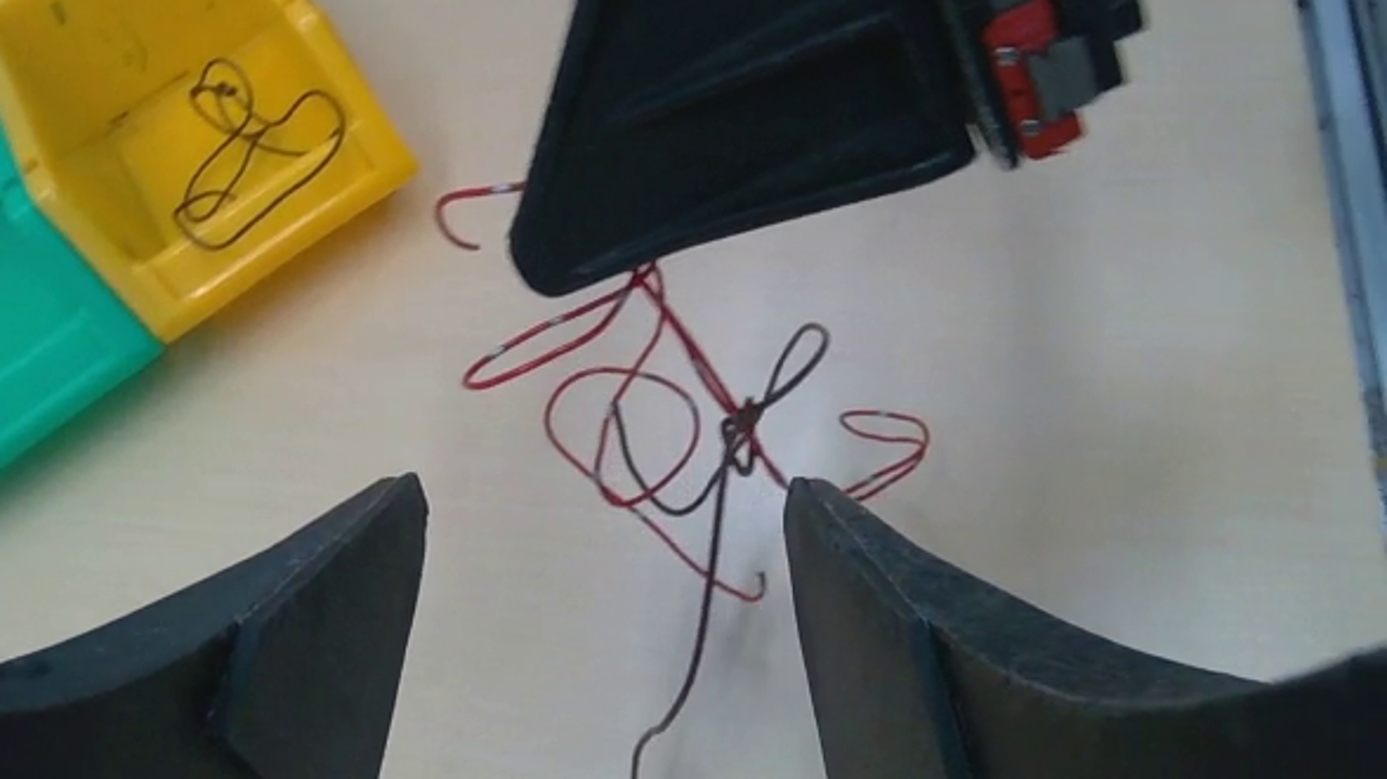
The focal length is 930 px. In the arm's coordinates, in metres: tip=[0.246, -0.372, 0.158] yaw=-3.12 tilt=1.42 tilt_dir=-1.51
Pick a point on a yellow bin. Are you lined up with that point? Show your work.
Yellow bin: pixel (194, 123)
Spot straight below the gripper: (746, 690)
Offset right in the picture ≈ -0.241 m
Offset up in the picture ≈ 0.269 m
Picture right, in the arm's axes = (cos(yaw), sin(yaw)) = (cos(-3.12), sin(-3.12)) = (-1.000, -0.022)
Picture up, in the arm's axes = (-sin(yaw), cos(yaw)) = (0.022, -1.000)
Move = offset right × picture right + offset up × picture up = -0.241 × (-1.000, -0.022) + 0.269 × (0.022, -1.000) = (0.247, -0.264) m
Target = tip + move = (0.246, -0.372) + (0.247, -0.264) = (0.493, -0.636) m
Length of the move = √(0.247² + (-0.264)²) = 0.362 m
Lined up (within 0.02 m)? 0.362 ≥ 0.02, so no
